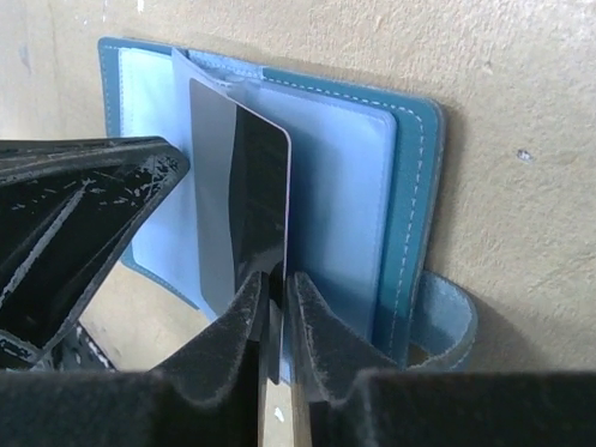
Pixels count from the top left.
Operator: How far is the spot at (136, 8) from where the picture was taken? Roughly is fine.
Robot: about 20 cm
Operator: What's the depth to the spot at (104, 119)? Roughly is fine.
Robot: about 23 cm
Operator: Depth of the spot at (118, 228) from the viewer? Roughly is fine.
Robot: about 17 cm
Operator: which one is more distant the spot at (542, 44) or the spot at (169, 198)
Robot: the spot at (169, 198)
